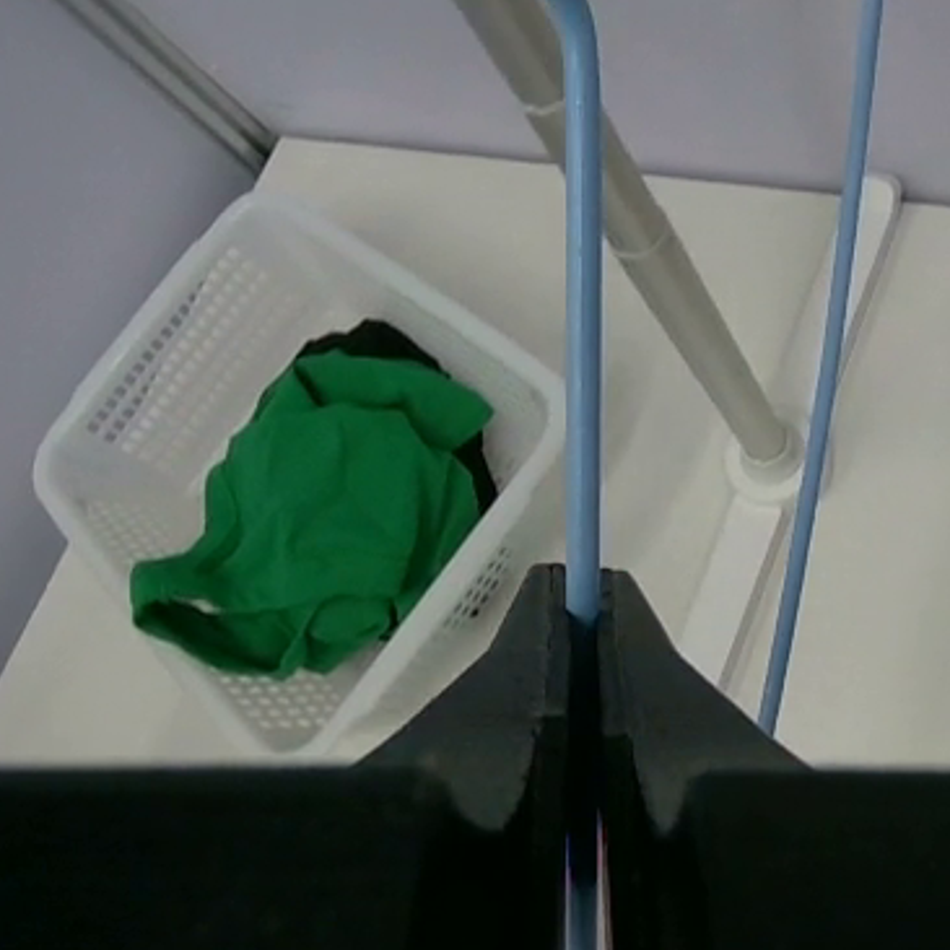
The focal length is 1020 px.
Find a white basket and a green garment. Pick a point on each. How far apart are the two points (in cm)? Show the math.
White basket: at (271, 281), depth ≈ 74.0 cm
Green garment: at (341, 502), depth ≈ 57.3 cm
Gap across the image ≈ 17.9 cm
Depth gap = 74.0 - 57.3 = 16.7 cm
Straight-line distance = √(gap across the image² + depth gap²) = √(17.9² + 16.7²) = 24.5 cm
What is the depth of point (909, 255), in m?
0.605
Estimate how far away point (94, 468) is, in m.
0.703
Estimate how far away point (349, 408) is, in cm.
58.4
